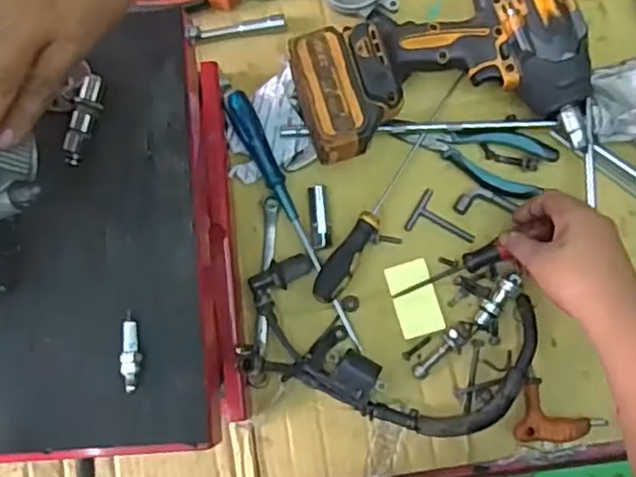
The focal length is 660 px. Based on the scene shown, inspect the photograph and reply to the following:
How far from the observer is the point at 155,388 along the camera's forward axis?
0.51m

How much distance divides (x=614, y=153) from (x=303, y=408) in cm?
39.7

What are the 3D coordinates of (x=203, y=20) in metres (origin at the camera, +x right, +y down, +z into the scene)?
(-0.123, -0.234, 0.705)

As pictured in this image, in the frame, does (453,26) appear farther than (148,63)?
Yes

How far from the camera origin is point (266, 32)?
2.297 ft

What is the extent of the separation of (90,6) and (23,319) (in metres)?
0.29

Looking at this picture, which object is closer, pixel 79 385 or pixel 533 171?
pixel 79 385

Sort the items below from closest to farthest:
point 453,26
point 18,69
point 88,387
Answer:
point 18,69 → point 88,387 → point 453,26

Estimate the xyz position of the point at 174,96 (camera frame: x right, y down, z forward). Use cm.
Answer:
(-11.6, -11.5, 53.3)

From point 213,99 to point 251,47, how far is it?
79 mm

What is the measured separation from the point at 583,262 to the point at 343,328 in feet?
0.80

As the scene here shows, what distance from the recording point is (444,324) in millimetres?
649

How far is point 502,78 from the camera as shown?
0.63 m

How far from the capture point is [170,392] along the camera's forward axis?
512 millimetres

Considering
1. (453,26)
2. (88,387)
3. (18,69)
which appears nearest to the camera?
(18,69)

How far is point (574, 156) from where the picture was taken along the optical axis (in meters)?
0.64

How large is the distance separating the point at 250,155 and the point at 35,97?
33.9 centimetres

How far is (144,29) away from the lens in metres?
0.51

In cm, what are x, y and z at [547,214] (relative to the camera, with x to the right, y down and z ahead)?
(20.1, -2.1, 57.6)

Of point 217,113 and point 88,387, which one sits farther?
point 217,113

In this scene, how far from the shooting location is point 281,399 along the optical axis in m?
0.66

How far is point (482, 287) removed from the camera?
646mm

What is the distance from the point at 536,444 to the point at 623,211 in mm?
244
